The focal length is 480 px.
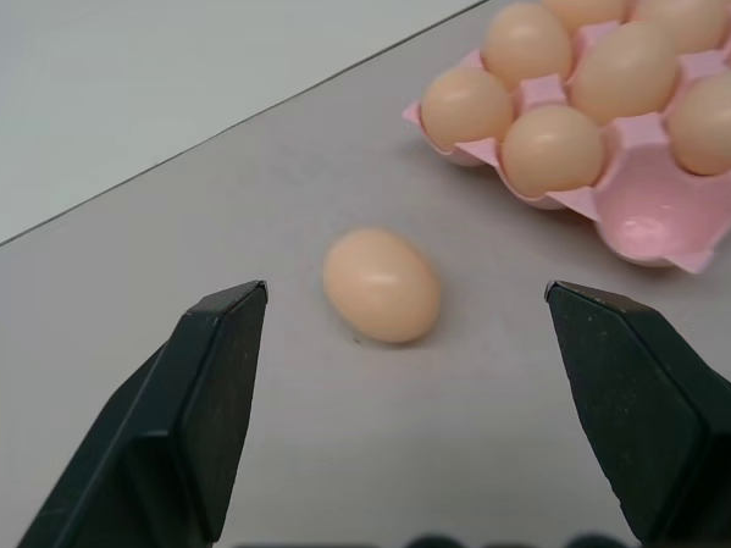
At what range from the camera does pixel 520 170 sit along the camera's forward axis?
0.607ft

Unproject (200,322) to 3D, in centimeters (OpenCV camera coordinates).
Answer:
(-2.6, 0.8, 7.5)

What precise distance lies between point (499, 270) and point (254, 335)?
0.13 meters

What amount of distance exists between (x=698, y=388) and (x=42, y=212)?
0.31 m

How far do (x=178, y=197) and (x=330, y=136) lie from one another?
8.8 cm

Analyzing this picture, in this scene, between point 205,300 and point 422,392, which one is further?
point 422,392

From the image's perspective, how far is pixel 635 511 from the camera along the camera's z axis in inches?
2.86

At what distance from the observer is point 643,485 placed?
0.232ft

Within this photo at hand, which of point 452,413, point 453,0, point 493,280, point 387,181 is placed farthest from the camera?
point 453,0

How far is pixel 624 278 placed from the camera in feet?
0.61

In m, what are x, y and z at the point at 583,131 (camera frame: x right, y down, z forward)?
(0.084, -0.055, 0.184)

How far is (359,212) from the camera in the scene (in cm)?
22.7

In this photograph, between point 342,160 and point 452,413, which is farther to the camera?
point 342,160

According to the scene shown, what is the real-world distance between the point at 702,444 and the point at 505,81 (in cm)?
19.8

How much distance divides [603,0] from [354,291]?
0.19 meters

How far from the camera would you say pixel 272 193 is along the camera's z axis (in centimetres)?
24.6

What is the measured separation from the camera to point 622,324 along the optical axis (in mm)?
76

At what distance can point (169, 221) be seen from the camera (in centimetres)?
24.8

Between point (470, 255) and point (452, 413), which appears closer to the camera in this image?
point (452, 413)

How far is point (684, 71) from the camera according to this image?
0.20 m

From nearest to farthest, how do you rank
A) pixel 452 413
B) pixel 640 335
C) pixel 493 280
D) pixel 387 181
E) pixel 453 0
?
pixel 640 335 → pixel 452 413 → pixel 493 280 → pixel 387 181 → pixel 453 0

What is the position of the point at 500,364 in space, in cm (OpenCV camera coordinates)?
(4.9, 3.3, 17.4)

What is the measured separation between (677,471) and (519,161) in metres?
0.14
